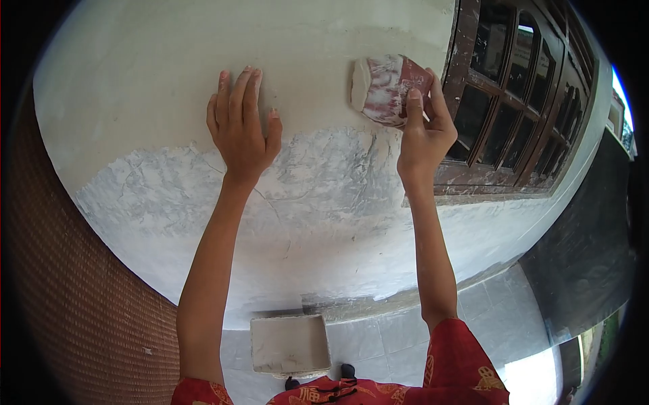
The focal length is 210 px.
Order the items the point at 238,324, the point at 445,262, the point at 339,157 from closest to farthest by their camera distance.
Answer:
the point at 445,262 → the point at 339,157 → the point at 238,324

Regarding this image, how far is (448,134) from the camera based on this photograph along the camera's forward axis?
19.6cm

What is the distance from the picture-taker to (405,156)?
0.226 metres

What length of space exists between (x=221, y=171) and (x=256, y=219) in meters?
0.136

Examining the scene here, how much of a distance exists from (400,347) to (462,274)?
0.669 meters

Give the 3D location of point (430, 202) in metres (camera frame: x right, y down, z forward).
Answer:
(0.133, -0.007, 0.235)

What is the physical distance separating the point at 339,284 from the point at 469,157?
606mm

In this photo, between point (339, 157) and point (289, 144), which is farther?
point (339, 157)

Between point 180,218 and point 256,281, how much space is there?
0.351m

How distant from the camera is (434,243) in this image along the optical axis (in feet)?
0.815

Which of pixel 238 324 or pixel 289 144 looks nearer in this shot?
pixel 289 144

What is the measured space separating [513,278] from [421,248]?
238.1 cm

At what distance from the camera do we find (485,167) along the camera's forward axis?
0.446m

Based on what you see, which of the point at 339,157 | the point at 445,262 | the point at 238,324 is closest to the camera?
the point at 445,262

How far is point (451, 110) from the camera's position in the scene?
314mm

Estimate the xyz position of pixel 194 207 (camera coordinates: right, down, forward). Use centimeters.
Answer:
(-26.2, 0.0, 36.1)

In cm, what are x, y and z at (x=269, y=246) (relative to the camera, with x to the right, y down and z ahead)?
(-13.2, 9.4, 48.6)

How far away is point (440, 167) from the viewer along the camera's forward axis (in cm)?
42.4

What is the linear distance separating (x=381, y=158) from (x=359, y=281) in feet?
1.811

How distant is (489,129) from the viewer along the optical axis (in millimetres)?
350

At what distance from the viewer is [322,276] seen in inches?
25.93

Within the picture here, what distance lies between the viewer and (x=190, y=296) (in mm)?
195
